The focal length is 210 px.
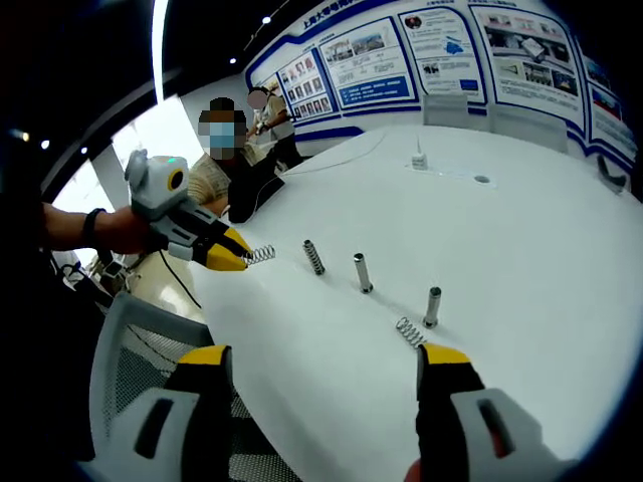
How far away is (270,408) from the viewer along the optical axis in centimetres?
17.6

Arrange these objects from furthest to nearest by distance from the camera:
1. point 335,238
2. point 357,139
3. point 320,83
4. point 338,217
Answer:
1. point 320,83
2. point 357,139
3. point 338,217
4. point 335,238

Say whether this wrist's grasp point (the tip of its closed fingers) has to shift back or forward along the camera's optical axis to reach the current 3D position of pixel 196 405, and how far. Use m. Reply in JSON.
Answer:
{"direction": "back", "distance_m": 0.079}

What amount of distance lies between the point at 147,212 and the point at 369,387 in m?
0.30

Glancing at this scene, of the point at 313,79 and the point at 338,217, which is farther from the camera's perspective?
the point at 313,79

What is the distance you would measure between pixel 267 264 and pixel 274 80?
13.466 feet

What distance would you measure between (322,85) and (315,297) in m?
3.19

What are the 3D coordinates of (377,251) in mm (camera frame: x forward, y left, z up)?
(314, -78, -4)

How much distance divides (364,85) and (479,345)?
109.11 inches

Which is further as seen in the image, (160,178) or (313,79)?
(313,79)

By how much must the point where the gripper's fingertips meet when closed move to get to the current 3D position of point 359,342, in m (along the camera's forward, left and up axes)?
(0.088, -0.033, -0.041)

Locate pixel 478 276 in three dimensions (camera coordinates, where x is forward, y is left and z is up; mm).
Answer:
(217, -195, -35)

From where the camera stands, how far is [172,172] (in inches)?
7.01

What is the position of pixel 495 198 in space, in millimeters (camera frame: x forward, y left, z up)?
(313, -340, 101)

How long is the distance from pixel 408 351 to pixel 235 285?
0.30 meters

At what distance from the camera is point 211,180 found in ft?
2.04

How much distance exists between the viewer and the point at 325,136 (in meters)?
3.10

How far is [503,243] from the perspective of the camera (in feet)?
0.77

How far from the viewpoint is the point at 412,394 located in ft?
0.50

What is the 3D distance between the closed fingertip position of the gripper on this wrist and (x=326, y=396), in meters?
0.10

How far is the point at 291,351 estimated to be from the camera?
22.8cm

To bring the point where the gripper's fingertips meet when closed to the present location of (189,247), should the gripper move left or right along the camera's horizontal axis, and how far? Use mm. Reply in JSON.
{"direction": "left", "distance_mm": 155}

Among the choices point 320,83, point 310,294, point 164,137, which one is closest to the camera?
point 310,294

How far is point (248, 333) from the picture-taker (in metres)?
0.27

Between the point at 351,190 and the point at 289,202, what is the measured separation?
0.17 metres

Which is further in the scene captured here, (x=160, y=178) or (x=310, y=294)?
(x=310, y=294)

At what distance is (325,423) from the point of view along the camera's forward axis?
0.500 feet
